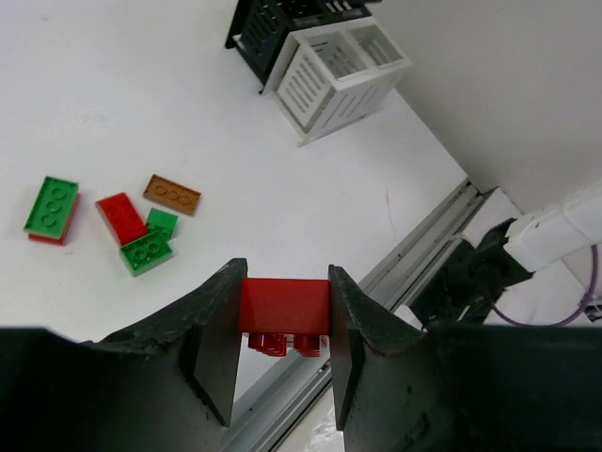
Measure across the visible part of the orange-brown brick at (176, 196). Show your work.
True size: about 6.4 cm
Edges: (147, 185), (197, 205)
Apparent size = sqrt((197 - 147)^2 + (205 - 185)^2) = 54 px
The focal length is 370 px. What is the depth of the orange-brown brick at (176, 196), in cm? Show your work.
Distance from the camera = focal length * true size / apparent size = 370 * 6.4 / 54 = 43.9 cm
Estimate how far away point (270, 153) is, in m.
0.562
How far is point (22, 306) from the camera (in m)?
0.357
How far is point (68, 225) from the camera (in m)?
0.394
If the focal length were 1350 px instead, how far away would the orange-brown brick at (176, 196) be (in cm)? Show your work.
Distance from the camera = focal length * true size / apparent size = 1350 * 6.4 / 54 = 160.0 cm
